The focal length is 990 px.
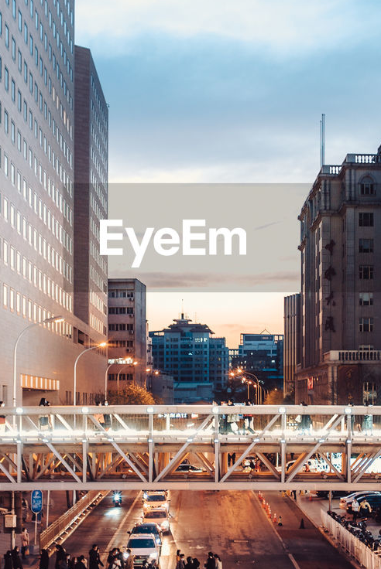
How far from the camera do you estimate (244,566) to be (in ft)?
159

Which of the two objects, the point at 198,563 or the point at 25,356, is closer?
the point at 198,563

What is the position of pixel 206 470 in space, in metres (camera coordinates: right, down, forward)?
(0.64, 7.56, 40.57)

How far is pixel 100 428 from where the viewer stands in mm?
41873

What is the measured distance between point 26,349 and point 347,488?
1752 inches

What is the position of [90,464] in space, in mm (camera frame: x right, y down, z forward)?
(-3976, 7168, 39635)

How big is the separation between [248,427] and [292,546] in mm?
7712

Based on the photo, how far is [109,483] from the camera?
38.0 metres

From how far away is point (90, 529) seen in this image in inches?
2436

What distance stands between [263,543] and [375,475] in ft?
61.5

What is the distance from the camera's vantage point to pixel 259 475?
4336 centimetres

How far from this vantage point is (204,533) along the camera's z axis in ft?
203

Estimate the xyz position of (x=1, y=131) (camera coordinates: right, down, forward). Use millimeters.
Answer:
(-13369, -10792, 68894)

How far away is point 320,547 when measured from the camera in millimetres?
55299

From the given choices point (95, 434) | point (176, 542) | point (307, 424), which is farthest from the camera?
point (176, 542)

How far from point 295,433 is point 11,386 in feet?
121

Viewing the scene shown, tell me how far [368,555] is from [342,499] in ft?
112

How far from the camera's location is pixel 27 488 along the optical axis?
37.4m

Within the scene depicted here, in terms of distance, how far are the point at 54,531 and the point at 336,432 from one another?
25633mm

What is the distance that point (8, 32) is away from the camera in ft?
236

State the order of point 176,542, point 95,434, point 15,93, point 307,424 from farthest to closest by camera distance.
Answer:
point 15,93 → point 176,542 → point 307,424 → point 95,434

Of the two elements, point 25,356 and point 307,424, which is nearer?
point 307,424

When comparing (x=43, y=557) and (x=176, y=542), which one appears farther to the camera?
(x=176, y=542)
